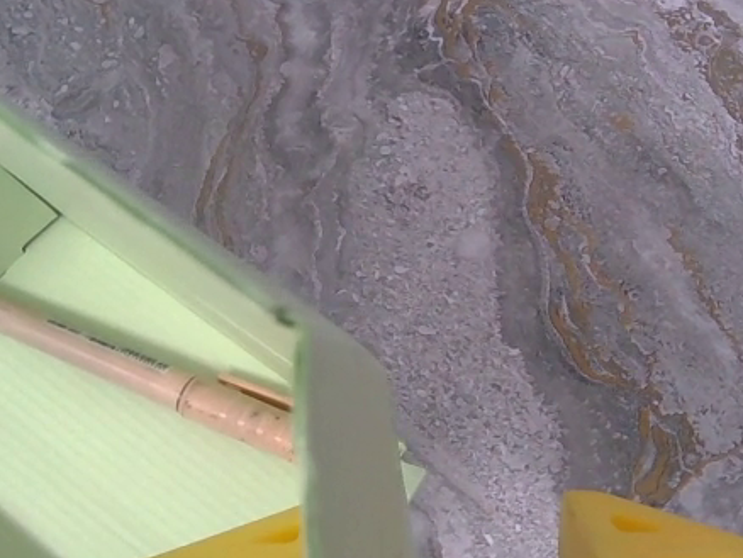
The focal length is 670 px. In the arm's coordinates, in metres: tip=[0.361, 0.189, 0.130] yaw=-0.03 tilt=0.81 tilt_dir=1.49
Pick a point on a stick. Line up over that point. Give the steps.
Stick: pixel (126, 368)
Spot straight below the gripper: (436, 528)
Gap right in the image ≈ -0.096 m
Gap up in the image ≈ 0.048 m
Image right, in the arm's axes = (cos(yaw), sin(yaw)) = (cos(-0.03), sin(-0.03)) = (1.000, -0.030)
Image up, in the arm's axes = (-sin(yaw), cos(yaw)) = (0.030, 1.000)
Move = gap right * image right + gap up * image up = -0.096 * (1.000, -0.030) + 0.048 * (0.030, 1.000) = (-0.095, 0.051) m
Target = tip + move = (0.361, 0.189) + (-0.095, 0.051) = (0.266, 0.240) m
Distance to move = sqrt((-0.095)^2 + 0.051^2) = 0.108 m
Lined up before the move (within 0.02 m)? 0.108 >= 0.02, so no
